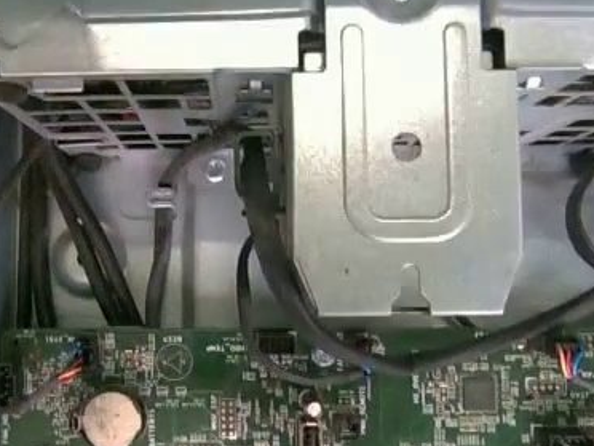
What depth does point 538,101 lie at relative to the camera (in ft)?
0.565

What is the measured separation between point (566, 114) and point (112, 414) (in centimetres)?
16.4

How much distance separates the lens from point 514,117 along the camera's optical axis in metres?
0.142

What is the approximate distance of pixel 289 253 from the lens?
0.459ft

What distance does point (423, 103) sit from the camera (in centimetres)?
14.0

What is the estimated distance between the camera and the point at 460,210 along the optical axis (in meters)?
0.139

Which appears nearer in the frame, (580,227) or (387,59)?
(387,59)

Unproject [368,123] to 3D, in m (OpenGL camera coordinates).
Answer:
(0.015, 0.021, -0.138)

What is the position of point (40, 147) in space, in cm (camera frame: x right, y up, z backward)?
(-8.3, 2.4, -19.8)

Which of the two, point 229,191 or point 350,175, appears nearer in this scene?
point 350,175

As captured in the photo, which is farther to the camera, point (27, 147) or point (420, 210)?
point (27, 147)

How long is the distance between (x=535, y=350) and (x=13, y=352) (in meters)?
0.176

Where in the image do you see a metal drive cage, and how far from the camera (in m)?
(398,171), 0.138 m

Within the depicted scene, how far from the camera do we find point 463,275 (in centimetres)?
13.8

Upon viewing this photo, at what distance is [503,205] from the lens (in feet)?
0.458

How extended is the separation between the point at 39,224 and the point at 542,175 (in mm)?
184

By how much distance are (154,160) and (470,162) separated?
0.413 feet

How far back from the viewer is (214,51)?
0.139 metres
